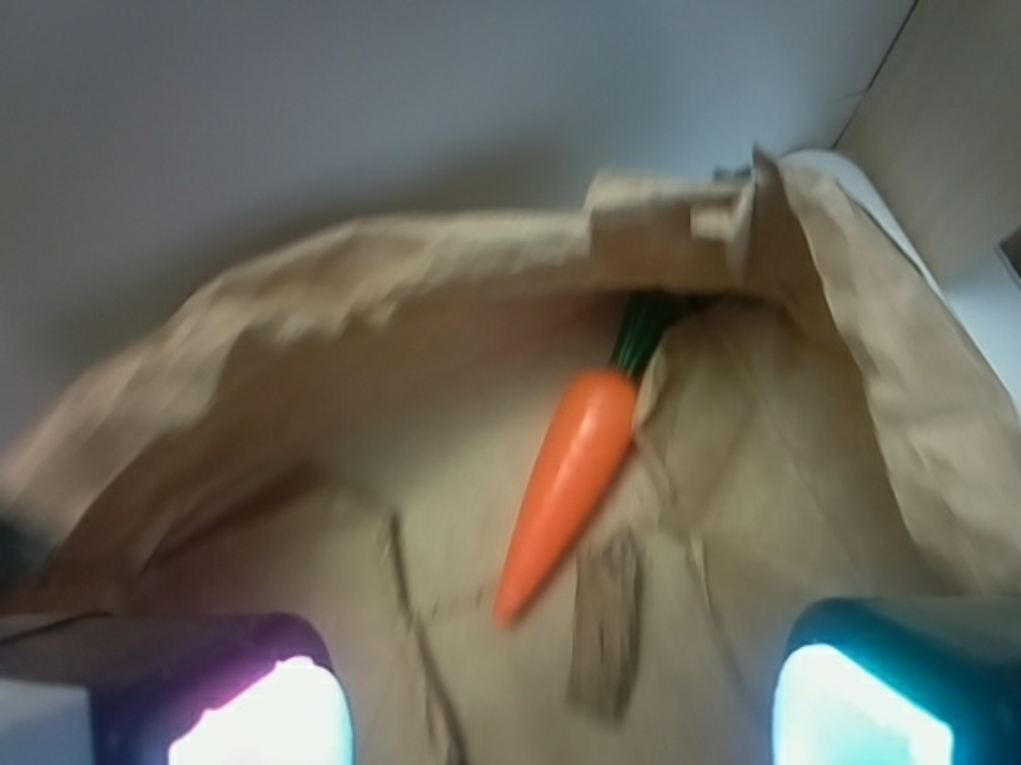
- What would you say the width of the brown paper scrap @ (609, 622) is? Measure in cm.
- 2.3 centimetres
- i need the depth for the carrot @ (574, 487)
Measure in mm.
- 210 millimetres
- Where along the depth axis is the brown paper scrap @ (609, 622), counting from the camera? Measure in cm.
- 20.7 centimetres
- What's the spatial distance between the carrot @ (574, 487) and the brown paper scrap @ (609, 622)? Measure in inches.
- 1.9 inches
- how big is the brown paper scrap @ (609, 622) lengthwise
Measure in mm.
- 63 millimetres
